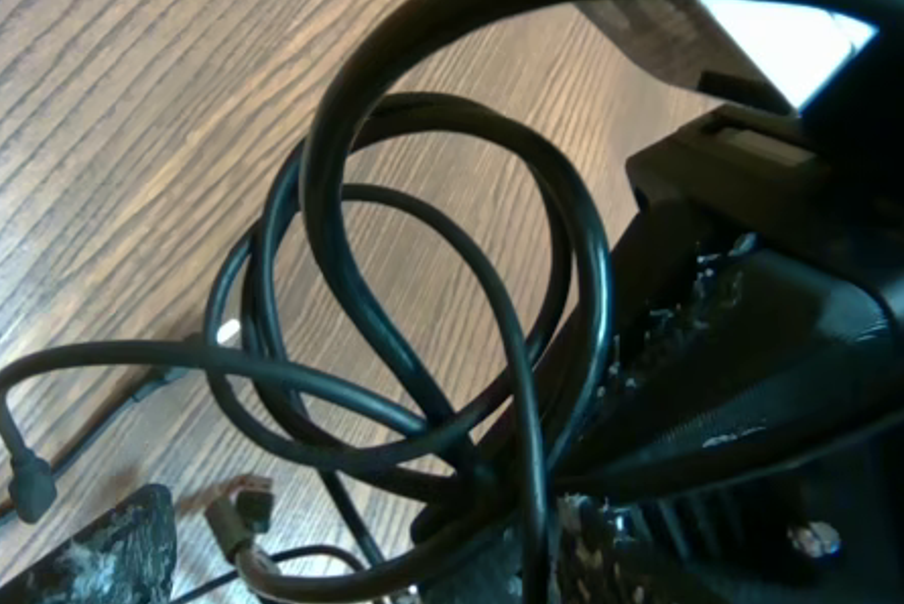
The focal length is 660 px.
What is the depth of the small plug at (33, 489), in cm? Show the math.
Physical span ≈ 2.2 cm
Edges: (19, 455), (43, 514)
Apparent span = √((43 - 19)² + (514 - 455)²) = 64 px
Depth = focal length × physical span / apparent span = 660 × 2.2 / 64 = 22.7 cm
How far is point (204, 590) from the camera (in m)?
0.262
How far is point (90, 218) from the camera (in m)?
0.261
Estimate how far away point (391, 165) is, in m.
0.382
